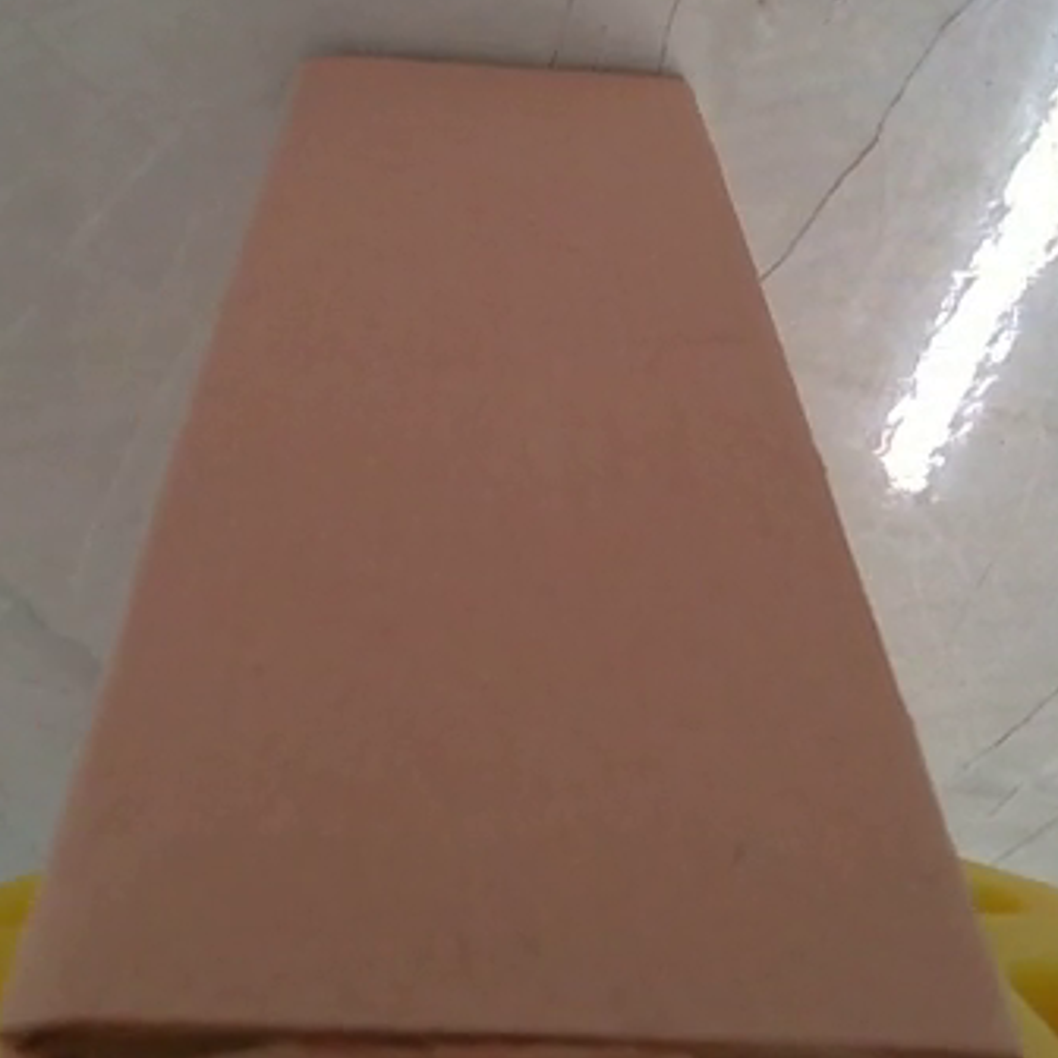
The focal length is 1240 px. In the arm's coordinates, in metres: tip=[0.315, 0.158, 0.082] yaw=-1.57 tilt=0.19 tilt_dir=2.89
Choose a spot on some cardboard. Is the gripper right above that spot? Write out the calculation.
Cardboard: pixel (505, 750)
Going straight down, the gripper lands at: (522, 365)
Gap right in the picture ~ 0.001 m
Gap up in the picture ~ 0.034 m (measured parallel to the ground, though from here the point appears below the landing spot)
Picture right, in the arm's axes = (cos(yaw), sin(yaw)) = (cos(-1.57), sin(-1.57)) = (0.001, -1.000)
Picture up, in the arm's axes = (-sin(yaw), cos(yaw)) = (1.000, 0.001)
Move = gap right * picture right + gap up * picture up = 0.001 * (0.001, -1.000) + 0.034 * (1.000, 0.001) = (0.034, -0.001) m
Goal = tip + move = (0.315, 0.158) + (0.034, -0.001) = (0.349, 0.157) m
Distance to move = sqrt(0.034**2 + (-0.001)**2) = 0.034 m
Lined up (within 0.02 m)? 0.034 >= 0.02, so no
